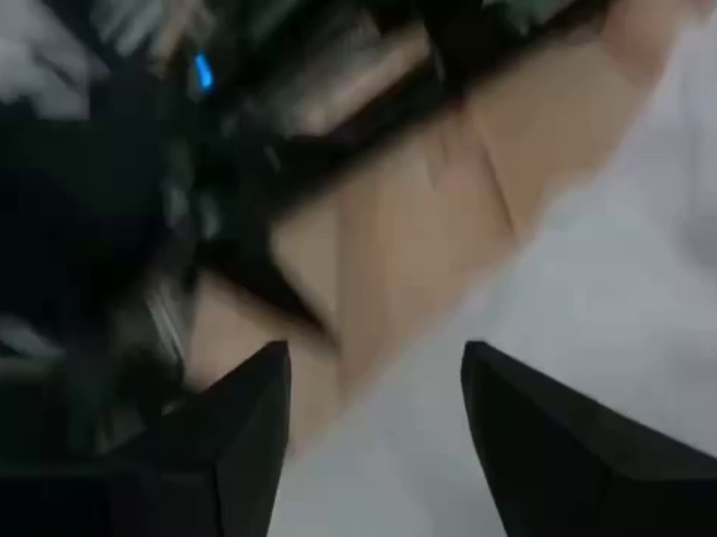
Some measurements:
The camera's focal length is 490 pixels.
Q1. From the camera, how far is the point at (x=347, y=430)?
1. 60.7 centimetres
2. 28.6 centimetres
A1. 2. 28.6 centimetres

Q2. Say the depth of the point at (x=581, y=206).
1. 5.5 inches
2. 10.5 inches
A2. 2. 10.5 inches

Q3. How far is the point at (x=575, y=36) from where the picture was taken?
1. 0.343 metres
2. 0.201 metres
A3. 1. 0.343 metres

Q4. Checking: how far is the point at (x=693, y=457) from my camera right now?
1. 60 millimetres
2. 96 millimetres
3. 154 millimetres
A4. 1. 60 millimetres

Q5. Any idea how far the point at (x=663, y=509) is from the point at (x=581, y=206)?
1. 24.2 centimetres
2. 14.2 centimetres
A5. 1. 24.2 centimetres

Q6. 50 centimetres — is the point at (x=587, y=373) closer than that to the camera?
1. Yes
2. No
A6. 1. Yes

